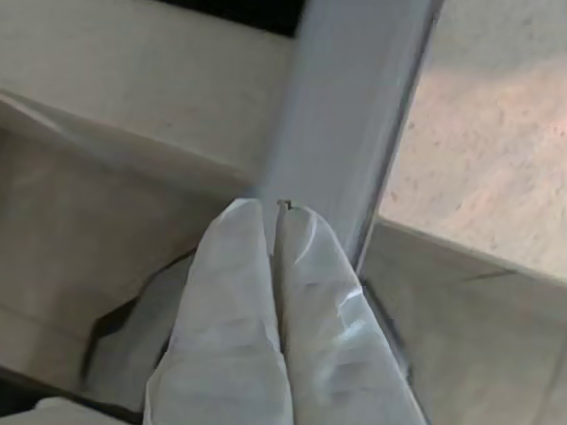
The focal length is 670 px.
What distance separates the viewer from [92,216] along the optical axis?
1.30m

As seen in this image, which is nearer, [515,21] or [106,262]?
[515,21]

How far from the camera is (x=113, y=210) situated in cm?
130.0

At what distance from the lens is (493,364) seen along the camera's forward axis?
120.4cm

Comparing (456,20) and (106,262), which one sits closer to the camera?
(456,20)

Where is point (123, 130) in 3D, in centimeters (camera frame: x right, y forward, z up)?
(-11.7, 48.1, 6.0)

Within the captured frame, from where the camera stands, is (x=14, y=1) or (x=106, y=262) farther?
(x=106, y=262)

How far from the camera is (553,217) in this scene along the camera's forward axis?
446mm

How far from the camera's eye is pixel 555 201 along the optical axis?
44.7cm

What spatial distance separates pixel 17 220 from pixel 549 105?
1.13m

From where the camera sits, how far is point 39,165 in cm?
132.5

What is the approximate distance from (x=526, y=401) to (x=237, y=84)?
95.0 centimetres

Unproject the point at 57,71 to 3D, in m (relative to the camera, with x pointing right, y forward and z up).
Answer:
(-0.169, 0.491, 0.105)

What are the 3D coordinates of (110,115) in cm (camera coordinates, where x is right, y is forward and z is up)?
(-12.7, 48.3, 7.0)

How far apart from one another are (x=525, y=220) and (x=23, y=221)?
1111 mm

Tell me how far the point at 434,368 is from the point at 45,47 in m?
0.94

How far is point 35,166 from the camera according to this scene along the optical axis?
1.33m

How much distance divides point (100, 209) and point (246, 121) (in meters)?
0.90

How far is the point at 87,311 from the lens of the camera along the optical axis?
1.30 m

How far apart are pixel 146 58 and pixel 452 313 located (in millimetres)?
884

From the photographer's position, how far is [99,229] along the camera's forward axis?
4.270 feet
